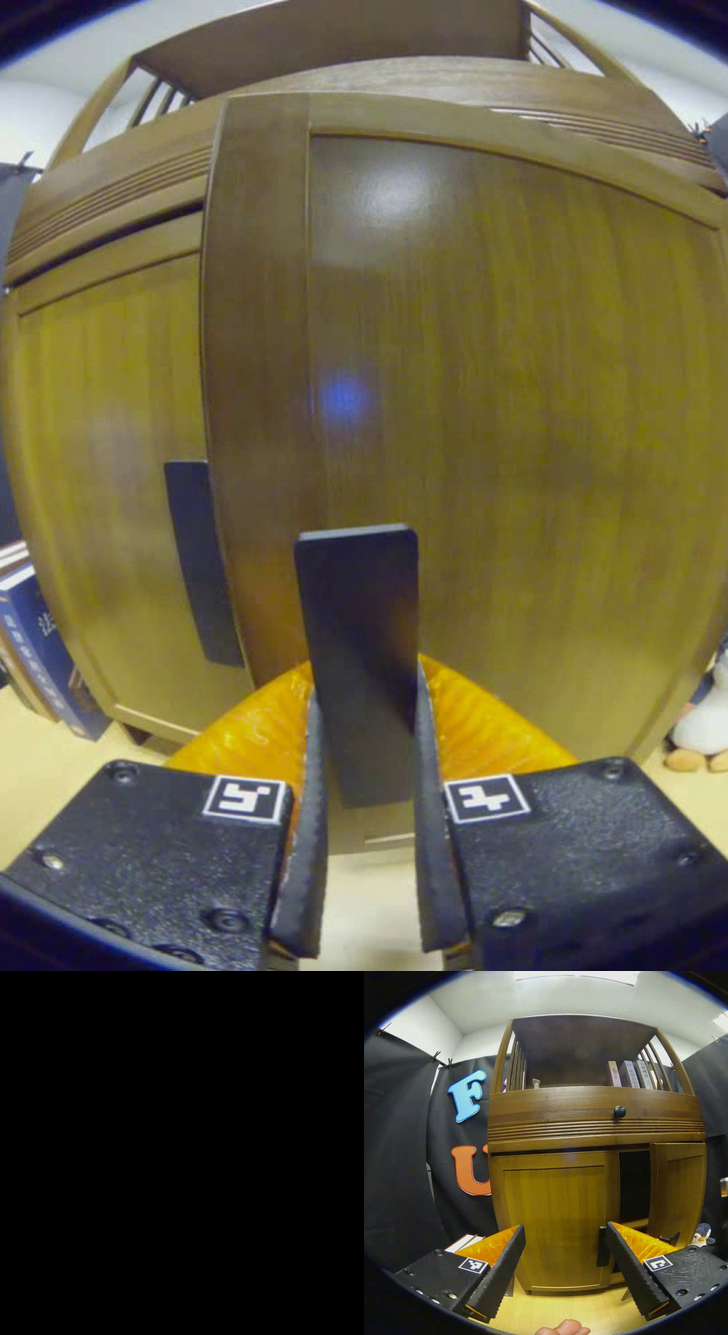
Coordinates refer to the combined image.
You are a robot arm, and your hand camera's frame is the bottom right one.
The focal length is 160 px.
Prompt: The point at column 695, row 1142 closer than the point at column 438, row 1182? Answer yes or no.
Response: Yes

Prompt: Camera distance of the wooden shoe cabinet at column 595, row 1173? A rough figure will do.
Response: Depth: 312 millimetres.

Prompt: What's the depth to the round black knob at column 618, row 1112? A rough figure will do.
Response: I'd estimate 293 millimetres.

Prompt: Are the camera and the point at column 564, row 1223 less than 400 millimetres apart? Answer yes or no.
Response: Yes

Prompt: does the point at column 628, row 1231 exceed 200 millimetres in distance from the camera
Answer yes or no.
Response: No

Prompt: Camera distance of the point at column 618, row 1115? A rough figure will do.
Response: That's 295 millimetres.

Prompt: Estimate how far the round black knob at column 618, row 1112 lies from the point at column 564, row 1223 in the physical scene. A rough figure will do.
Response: Estimated: 291 millimetres.

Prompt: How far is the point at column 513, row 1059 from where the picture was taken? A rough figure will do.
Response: 480 millimetres or so.

